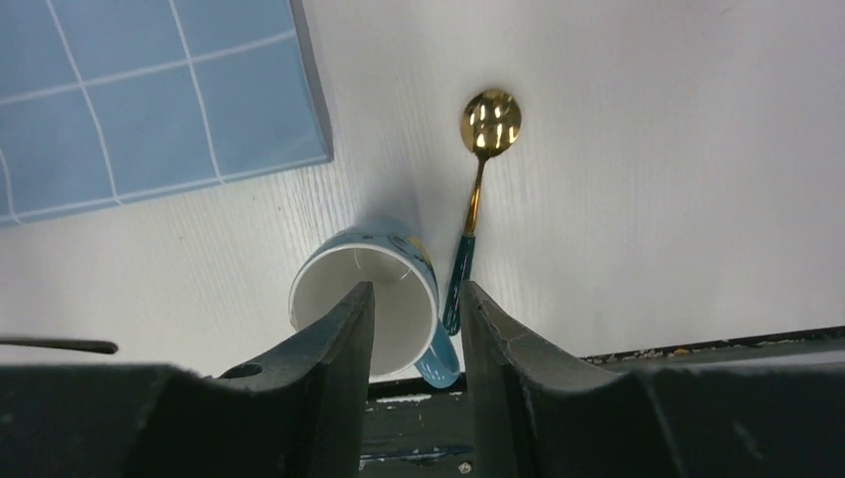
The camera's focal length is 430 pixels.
<question>To close the horizontal gap between the spoon located at <491, 119> and the gripper by moving only the spoon located at <491, 119>, should it be shifted right or left?</question>
<answer>Left</answer>
<question>If the image is read out row by row starting from the top, is the mug located at <395, 254> reached after the spoon located at <491, 119>?</question>
<answer>Yes</answer>
<question>If the gripper swept sideways toward the spoon located at <491, 119>, which of its sides, left or right, would the gripper reach last, as seen from the camera?</question>
<answer>Right</answer>
